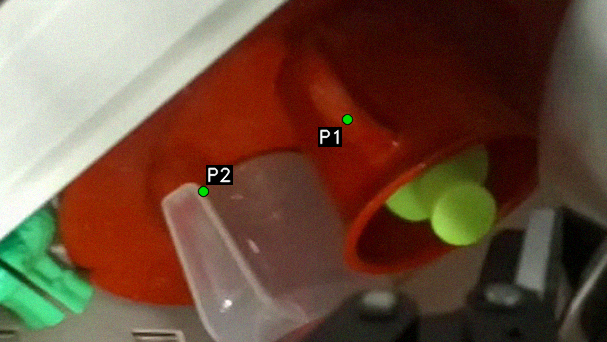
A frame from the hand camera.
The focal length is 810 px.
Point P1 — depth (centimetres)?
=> ~28.2 cm
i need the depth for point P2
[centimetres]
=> ~35.7 cm
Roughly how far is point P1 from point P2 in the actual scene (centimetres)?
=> ~9.8 cm
